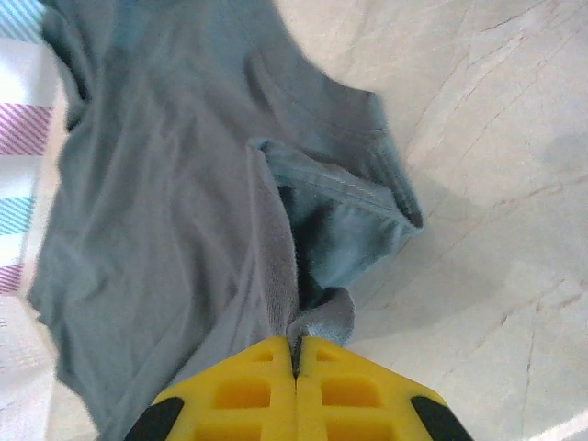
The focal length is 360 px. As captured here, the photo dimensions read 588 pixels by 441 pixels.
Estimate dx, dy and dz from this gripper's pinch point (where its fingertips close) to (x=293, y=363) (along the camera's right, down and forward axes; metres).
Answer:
(-0.001, -0.005, -0.017)

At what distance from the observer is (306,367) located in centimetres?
7.4

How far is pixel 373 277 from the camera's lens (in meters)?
0.231

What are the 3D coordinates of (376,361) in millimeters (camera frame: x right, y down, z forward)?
(57, 93, 238)

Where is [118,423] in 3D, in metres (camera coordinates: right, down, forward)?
(-0.231, 0.271, 0.481)

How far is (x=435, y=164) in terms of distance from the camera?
19.9cm

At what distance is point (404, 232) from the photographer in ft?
0.691

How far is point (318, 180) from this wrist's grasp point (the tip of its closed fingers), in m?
0.122

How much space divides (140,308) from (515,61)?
0.402 metres

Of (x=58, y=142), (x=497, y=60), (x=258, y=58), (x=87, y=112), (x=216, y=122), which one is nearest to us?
(x=497, y=60)

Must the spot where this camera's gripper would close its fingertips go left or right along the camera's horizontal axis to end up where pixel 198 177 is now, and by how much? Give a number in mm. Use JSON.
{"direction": "left", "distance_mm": 79}

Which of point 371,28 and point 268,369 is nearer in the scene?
point 268,369

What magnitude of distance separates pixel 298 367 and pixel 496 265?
0.155 metres

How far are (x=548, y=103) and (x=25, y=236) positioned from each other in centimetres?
76.2

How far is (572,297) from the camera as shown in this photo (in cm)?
16.9

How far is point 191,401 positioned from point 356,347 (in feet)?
0.660

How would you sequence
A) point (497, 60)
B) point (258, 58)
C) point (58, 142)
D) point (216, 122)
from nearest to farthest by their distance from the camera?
point (497, 60) → point (258, 58) → point (216, 122) → point (58, 142)

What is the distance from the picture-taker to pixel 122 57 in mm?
350

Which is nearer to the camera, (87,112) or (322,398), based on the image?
(322,398)

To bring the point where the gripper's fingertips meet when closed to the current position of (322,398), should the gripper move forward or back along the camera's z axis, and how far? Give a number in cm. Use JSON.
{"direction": "back", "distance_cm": 2.5}

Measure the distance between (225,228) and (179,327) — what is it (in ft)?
0.404

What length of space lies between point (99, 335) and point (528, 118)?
520 mm

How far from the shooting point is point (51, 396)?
0.631 metres

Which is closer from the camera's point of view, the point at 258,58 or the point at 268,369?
the point at 268,369

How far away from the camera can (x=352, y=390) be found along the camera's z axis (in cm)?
7.2

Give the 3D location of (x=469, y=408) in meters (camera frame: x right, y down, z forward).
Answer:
(0.103, 0.107, 0.205)

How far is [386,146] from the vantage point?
21.2 cm
